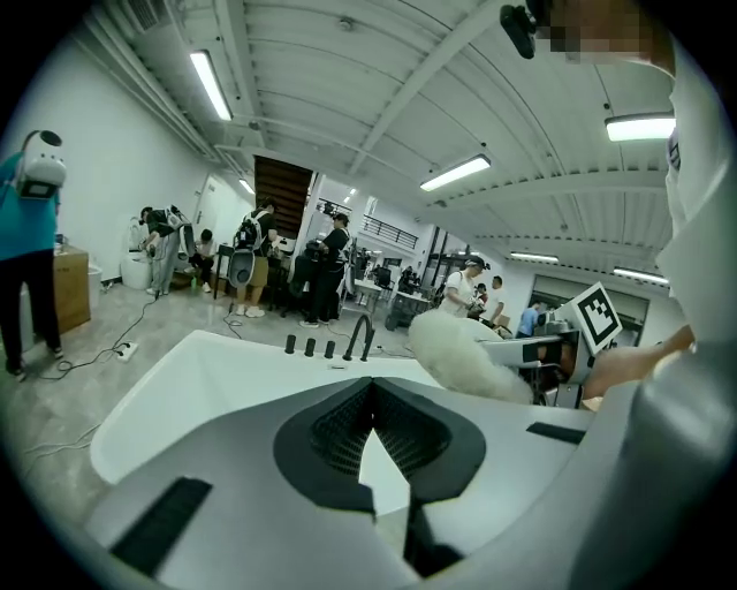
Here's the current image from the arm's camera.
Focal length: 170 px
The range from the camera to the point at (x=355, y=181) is 2.93 m.
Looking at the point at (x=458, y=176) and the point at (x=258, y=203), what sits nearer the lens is the point at (x=458, y=176).
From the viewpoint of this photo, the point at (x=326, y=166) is 2.62 m away.
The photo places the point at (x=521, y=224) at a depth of 2.65 m.
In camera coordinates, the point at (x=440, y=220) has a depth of 3.80 m.
